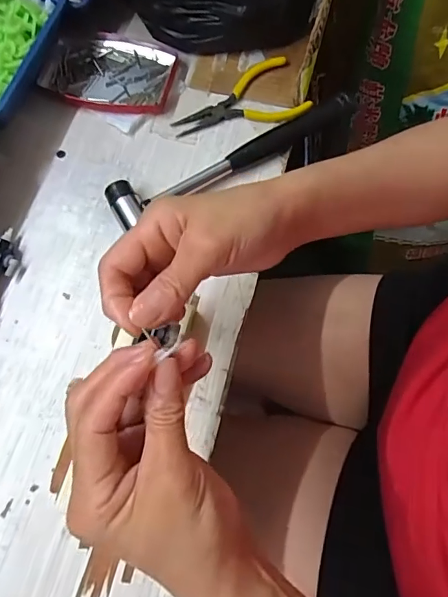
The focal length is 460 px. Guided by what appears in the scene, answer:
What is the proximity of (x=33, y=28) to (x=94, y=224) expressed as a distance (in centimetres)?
18.3

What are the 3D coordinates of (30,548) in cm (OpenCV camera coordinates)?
(-11.9, 14.5, 32.9)

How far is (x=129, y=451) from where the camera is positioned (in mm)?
246

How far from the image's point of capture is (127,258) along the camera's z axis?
0.239 meters

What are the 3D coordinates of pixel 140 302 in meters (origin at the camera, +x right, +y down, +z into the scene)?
(-0.042, -0.002, 0.239)

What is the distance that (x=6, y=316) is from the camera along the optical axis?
0.362 meters

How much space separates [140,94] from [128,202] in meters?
0.123

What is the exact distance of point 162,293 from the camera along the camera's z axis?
237 mm

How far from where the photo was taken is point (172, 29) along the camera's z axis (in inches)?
15.37

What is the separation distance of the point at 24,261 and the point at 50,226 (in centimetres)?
3.4

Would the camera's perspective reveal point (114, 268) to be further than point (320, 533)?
No

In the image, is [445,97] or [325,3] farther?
[445,97]

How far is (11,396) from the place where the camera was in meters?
0.348

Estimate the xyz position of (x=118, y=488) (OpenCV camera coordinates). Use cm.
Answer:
(-4.5, 7.7, 22.3)

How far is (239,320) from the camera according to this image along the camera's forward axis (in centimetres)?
35.5

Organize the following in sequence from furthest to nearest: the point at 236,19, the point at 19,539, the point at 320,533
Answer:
the point at 320,533 > the point at 236,19 > the point at 19,539

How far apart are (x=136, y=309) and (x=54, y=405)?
0.148 metres

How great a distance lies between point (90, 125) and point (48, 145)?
4.2 cm

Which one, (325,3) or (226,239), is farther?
(325,3)

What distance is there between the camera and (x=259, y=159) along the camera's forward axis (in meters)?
0.376

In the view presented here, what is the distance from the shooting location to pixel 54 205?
38.2 centimetres

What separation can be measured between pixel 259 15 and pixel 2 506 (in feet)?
1.388

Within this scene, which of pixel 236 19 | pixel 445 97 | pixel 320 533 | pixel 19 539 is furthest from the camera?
pixel 445 97
